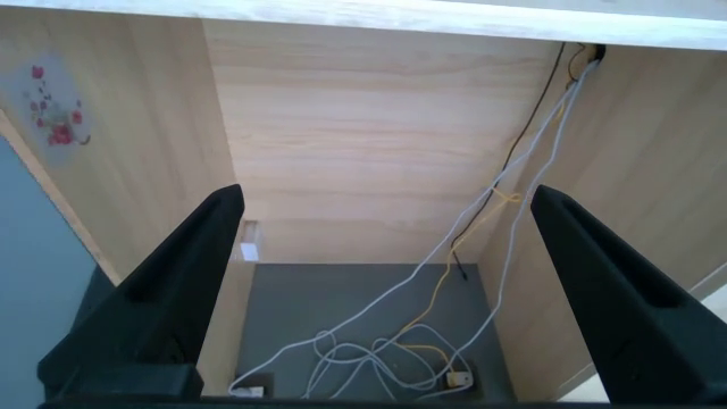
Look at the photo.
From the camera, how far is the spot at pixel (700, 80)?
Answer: 51.7 cm
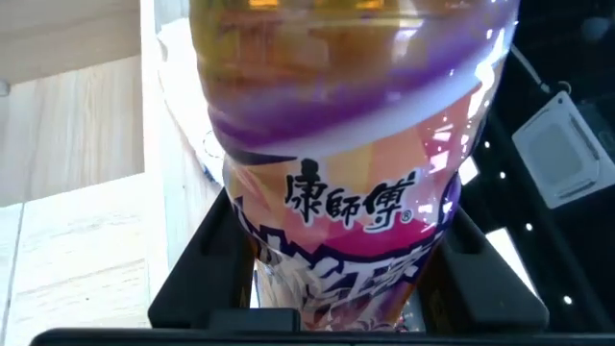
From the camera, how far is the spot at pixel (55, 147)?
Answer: 88.9 cm
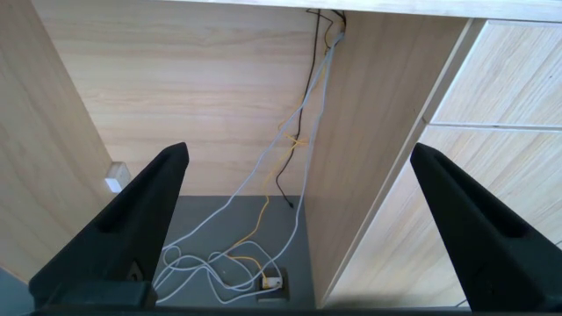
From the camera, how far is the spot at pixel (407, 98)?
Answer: 39.6 cm
